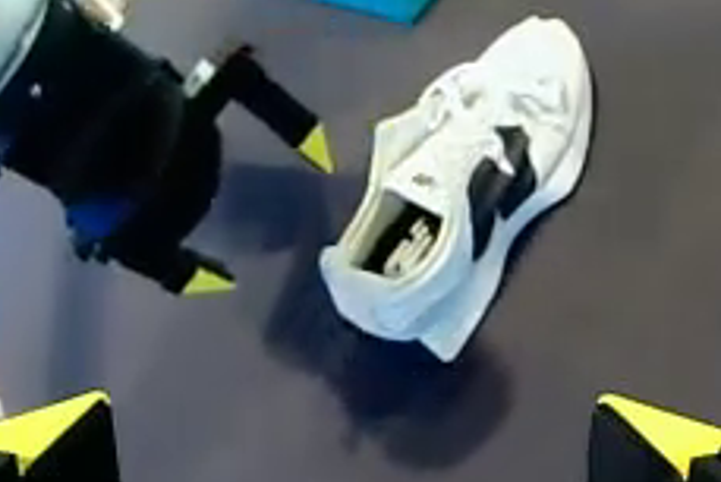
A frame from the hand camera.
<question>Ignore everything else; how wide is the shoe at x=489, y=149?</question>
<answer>It measures about 129 mm.</answer>
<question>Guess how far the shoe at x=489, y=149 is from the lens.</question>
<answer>Depth: 446 mm.</answer>
